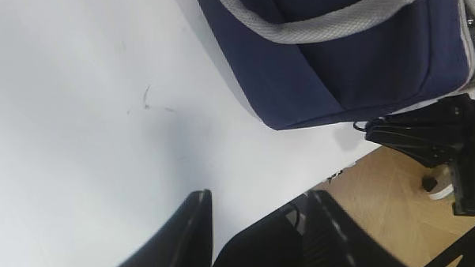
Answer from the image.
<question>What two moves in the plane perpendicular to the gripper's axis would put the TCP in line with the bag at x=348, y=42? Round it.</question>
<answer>To line the gripper up with the bag at x=348, y=42 in its own frame, it should move 6 cm right and 3 cm up.</answer>
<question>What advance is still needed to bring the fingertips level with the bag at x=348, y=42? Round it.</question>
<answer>Estimated 15 cm.</answer>
